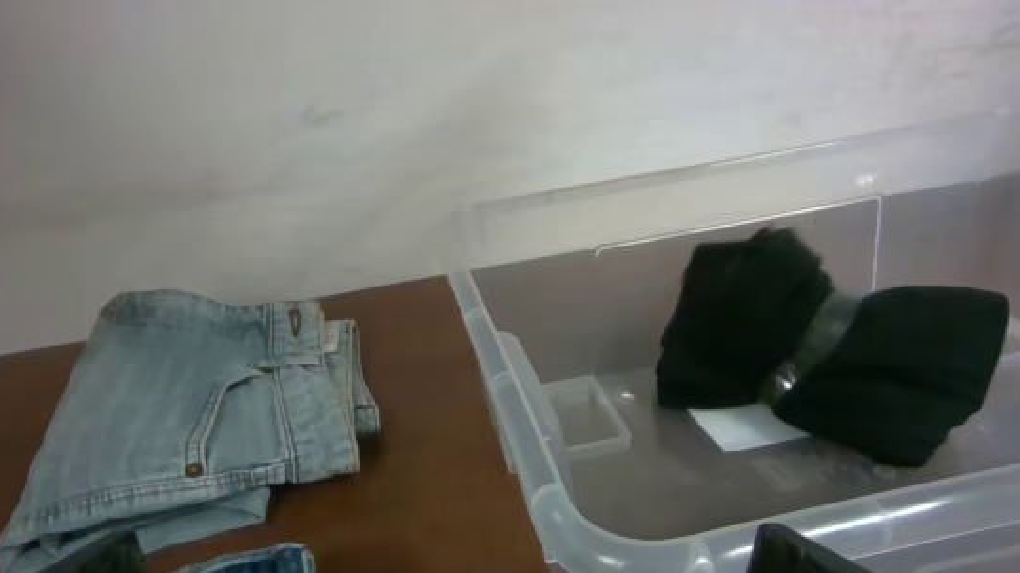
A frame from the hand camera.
### Placing a thin print of this photo face down on a lightbox and looking down through the paper, which side would the denim @ (215, 406) appear on: right or left?
right

### Suppose you stand behind the camera facing the same way. Which shoulder, right or left, is the black garment @ (893, 389) farther from?
left

